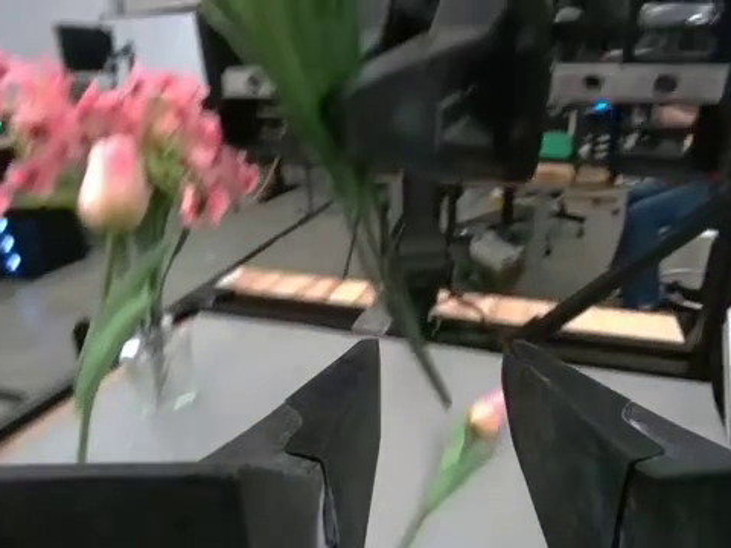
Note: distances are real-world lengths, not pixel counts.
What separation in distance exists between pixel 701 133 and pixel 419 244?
0.462 metres

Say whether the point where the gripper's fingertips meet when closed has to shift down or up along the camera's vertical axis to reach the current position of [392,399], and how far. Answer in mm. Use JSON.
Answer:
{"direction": "down", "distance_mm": 124}

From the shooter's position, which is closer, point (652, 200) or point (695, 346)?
point (695, 346)

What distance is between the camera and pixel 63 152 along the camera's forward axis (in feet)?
1.168

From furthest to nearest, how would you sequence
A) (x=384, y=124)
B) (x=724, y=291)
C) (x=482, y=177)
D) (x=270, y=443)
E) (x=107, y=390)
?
(x=107, y=390)
(x=724, y=291)
(x=482, y=177)
(x=384, y=124)
(x=270, y=443)

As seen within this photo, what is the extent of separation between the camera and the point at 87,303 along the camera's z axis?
2.943m

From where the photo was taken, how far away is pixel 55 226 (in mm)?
3287

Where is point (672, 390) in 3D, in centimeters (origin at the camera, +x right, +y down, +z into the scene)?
(35.3, 13.4, 54.1)

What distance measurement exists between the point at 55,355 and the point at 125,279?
2.565m

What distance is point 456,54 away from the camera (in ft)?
0.376

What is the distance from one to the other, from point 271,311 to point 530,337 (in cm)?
38.8

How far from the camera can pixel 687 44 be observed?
13.5 centimetres

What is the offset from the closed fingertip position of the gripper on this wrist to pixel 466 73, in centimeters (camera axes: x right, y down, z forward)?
(0.8, -6.9, 1.1)

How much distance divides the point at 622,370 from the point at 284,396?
409 mm

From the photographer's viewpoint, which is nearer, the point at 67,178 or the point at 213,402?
the point at 67,178

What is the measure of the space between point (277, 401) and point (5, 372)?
2.342 m

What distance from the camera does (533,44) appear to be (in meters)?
0.131

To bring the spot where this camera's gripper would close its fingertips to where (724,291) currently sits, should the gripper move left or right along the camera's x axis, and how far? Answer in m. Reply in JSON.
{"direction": "right", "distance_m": 0.369}

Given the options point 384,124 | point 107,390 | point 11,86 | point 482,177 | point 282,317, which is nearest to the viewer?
point 384,124

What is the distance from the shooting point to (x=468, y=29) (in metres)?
0.127

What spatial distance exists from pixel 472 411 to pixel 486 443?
0.034 meters

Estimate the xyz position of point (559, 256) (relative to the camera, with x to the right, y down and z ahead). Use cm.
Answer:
(123.7, -11.1, 306.5)

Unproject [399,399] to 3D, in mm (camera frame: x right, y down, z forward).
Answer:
(40, 144, 562)

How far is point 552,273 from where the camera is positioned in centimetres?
283.8

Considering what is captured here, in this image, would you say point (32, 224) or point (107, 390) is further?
point (32, 224)

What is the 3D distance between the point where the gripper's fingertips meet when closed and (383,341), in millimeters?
572

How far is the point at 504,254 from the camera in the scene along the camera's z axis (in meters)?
2.692
